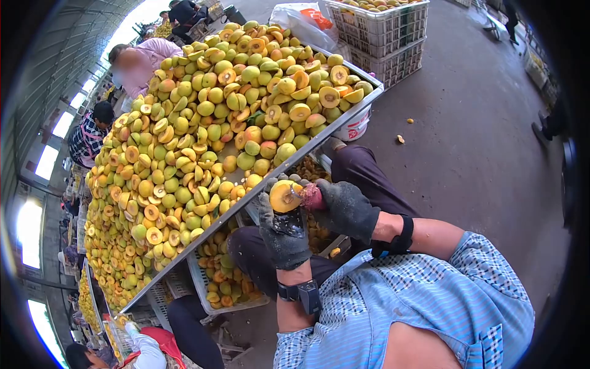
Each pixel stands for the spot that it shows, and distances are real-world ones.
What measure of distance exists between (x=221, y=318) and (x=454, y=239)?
43.72 inches

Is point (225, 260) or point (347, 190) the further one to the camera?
point (225, 260)

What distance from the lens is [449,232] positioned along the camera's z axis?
230 mm

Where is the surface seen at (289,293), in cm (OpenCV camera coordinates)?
(0.2, 19.3, 30.3)

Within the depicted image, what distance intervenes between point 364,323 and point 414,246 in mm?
153

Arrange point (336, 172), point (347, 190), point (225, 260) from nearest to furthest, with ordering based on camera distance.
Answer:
point (347, 190) → point (336, 172) → point (225, 260)

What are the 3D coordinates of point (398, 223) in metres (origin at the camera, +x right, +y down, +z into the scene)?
(0.181, 0.062, 0.268)

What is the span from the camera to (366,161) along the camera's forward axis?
44.4 centimetres

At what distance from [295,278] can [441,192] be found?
0.83 metres

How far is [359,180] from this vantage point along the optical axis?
1.430 feet

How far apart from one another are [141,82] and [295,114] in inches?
48.33

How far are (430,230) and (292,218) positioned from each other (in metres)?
0.25

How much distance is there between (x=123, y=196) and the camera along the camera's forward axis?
51.9 centimetres

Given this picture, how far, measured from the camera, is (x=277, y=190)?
325 millimetres

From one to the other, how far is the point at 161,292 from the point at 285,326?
1.16 m

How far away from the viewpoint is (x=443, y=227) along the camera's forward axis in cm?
24.0

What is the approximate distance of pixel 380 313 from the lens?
7.17 inches

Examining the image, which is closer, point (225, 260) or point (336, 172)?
point (336, 172)

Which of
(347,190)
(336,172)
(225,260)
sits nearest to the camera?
(347,190)

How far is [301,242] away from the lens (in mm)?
315

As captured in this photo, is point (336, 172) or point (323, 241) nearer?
point (336, 172)

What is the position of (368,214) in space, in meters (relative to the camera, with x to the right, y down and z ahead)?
(0.130, 0.046, 0.283)

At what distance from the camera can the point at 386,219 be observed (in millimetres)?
279
